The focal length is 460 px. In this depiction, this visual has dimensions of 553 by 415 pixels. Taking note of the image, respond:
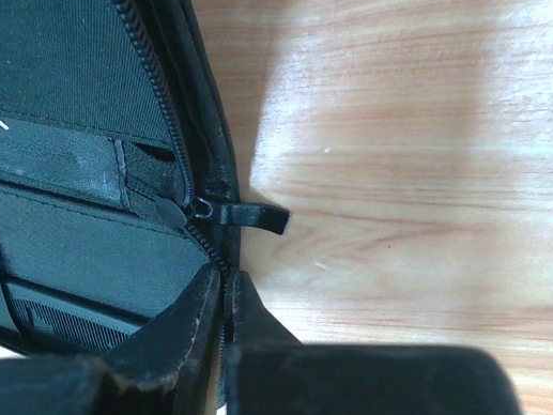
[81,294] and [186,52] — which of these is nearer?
[186,52]

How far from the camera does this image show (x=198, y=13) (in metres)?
0.11

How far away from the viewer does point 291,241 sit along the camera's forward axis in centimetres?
13.9

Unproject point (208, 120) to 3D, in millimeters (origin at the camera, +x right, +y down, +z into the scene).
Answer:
(-18, -23, 122)

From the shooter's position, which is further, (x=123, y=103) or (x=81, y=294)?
(x=81, y=294)

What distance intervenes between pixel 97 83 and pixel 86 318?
0.321ft

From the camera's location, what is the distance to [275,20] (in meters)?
0.11

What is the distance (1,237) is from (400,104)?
0.15 metres

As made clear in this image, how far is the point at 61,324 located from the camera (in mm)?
182

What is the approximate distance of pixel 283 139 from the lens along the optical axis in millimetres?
124

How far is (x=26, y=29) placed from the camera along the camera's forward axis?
4.65 inches

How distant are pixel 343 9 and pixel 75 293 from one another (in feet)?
0.46

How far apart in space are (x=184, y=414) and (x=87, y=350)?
5.68 inches

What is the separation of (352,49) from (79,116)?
0.254 feet

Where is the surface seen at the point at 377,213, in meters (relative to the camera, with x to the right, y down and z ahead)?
(0.027, 0.002, 0.127)

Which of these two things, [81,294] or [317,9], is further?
[81,294]

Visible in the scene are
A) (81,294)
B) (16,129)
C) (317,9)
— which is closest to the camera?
(317,9)

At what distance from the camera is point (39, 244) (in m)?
0.17

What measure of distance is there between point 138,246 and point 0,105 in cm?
6.1

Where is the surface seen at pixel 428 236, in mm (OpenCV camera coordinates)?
(40, 8, 125)

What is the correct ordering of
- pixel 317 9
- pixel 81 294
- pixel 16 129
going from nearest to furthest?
pixel 317 9 → pixel 16 129 → pixel 81 294

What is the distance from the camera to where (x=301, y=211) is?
0.13 metres

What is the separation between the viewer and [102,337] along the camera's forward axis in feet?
0.58
